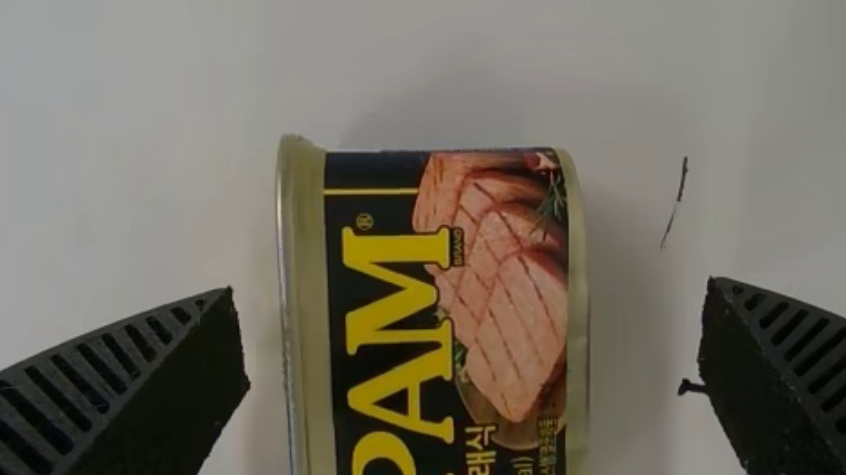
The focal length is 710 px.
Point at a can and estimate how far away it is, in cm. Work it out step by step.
Location: (432, 267)
Endpoints: (288, 408), (588, 394)
Apparent span = sqrt((588 - 288)**2 + (408 - 394)**2) = 300 px
Physical span ~ 5.1 cm
Depth = focal length * physical span / apparent span = 710 * 5.1 / 300 = 12.1 cm
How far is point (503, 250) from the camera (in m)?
0.12
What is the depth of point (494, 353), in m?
0.12
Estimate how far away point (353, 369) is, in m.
0.12
